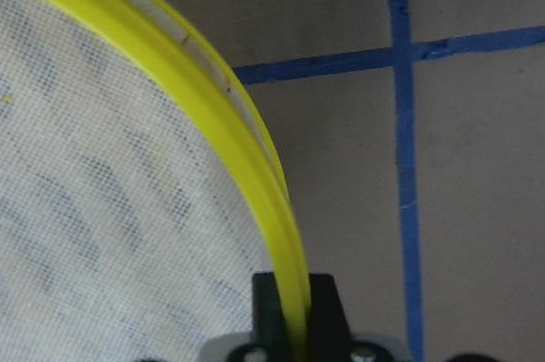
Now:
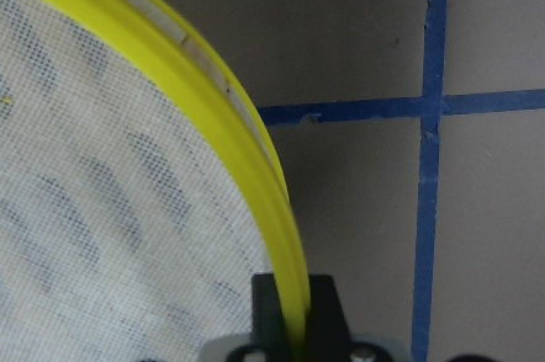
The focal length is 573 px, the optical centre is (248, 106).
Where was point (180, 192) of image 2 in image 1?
moved
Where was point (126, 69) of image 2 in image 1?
moved
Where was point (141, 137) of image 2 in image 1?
moved
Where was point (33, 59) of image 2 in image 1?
moved
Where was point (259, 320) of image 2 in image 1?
on the gripper
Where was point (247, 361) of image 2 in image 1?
on the gripper
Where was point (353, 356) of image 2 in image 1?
on the gripper
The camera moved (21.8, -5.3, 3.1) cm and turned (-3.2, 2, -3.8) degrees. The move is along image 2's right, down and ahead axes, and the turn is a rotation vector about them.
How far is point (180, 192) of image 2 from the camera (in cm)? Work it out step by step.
Match in image 1: it moved, so can't triangulate
Depth by eye ≈ 15.0 cm
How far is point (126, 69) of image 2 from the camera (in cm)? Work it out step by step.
Match in image 1: it moved, so can't triangulate
Depth by eye ≈ 13.9 cm
